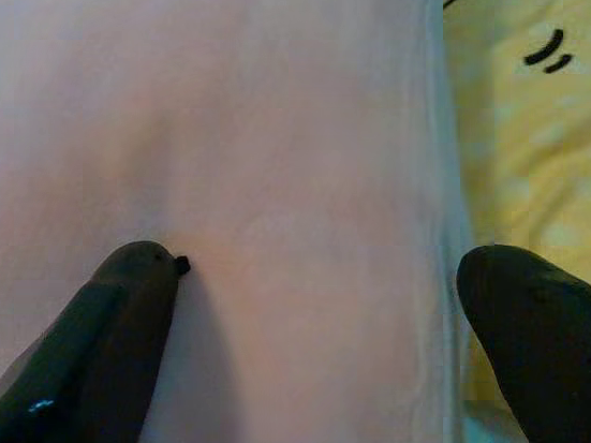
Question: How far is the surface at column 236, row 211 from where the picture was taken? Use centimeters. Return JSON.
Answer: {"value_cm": 11.2}

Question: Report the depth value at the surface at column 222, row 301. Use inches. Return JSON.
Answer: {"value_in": 4.0}

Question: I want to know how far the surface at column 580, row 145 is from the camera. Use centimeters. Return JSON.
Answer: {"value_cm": 19.1}

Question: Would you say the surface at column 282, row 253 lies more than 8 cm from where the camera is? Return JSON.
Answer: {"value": true}

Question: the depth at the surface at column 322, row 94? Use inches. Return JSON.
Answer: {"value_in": 5.1}

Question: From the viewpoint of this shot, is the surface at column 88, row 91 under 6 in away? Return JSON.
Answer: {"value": true}

